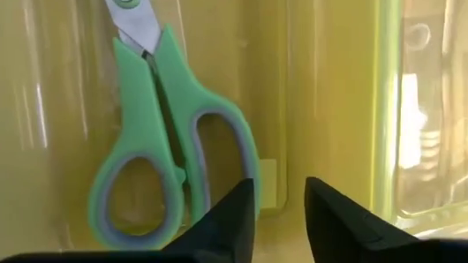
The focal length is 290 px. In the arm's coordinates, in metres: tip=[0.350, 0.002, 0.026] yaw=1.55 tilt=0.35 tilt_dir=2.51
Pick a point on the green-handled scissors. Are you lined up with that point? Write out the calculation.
Green-handled scissors: pixel (153, 126)
Going straight down, the gripper lands at: (257, 172)
Offset right in the picture ≈ -0.048 m
Offset up in the picture ≈ 0.023 m
Picture right, in the arm's axes = (cos(yaw), sin(yaw)) = (cos(1.55), sin(1.55)) = (0.021, 1.000)
Picture up, in the arm's axes = (-sin(yaw), cos(yaw)) = (-1.000, 0.021)
Move = offset right × picture right + offset up × picture up = -0.048 × (0.021, 1.000) + 0.023 × (-1.000, 0.021) = (-0.024, -0.048) m
New position = tip + move = (0.350, 0.002) + (-0.024, -0.048) = (0.326, -0.046) m
Distance to move = √((-0.024)² + (-0.048)²) = 0.054 m
Lined up (within 0.02 m)? 0.054 ≥ 0.02, so no
